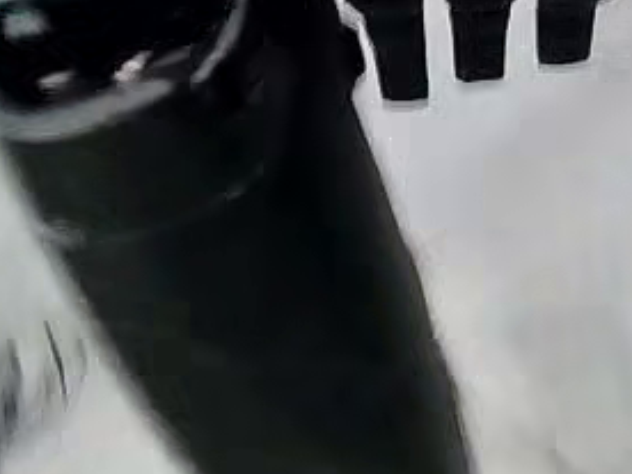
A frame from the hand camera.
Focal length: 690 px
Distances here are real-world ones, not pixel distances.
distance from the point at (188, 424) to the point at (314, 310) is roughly 2 centimeters
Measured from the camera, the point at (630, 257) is 61 centimeters away.
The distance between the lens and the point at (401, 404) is 9 centimeters.
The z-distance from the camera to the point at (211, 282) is 8 centimeters.
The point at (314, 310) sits 8 centimeters from the camera.
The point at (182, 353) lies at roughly 8 centimeters from the camera.
